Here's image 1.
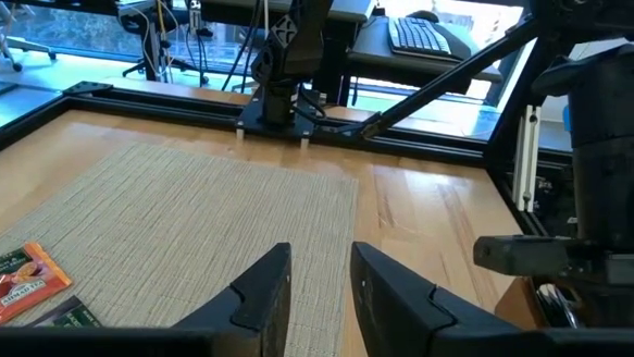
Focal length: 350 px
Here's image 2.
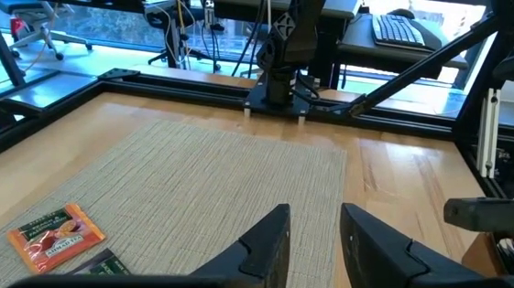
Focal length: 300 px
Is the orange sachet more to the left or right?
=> Left.
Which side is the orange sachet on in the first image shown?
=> Left.
